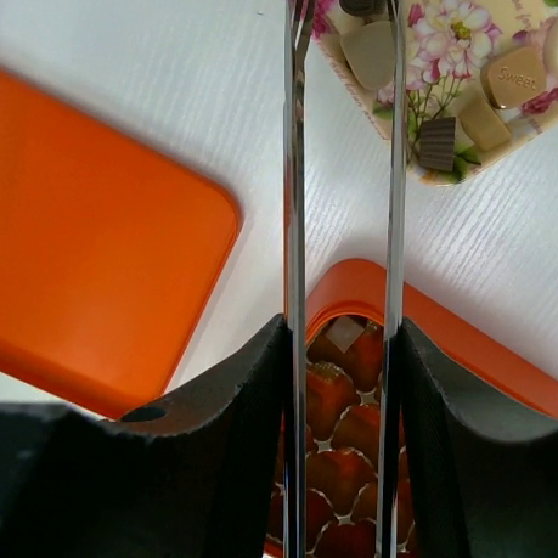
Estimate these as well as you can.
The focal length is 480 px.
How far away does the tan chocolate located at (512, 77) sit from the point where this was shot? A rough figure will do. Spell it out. Twenty-two centimetres.
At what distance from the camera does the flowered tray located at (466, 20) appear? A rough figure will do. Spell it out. Twenty-two centimetres.
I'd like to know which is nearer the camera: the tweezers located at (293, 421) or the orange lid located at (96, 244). The tweezers.
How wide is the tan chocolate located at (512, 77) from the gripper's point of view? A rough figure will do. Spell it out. Three centimetres.
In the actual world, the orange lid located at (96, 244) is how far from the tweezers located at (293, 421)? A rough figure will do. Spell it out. Twenty-one centimetres.
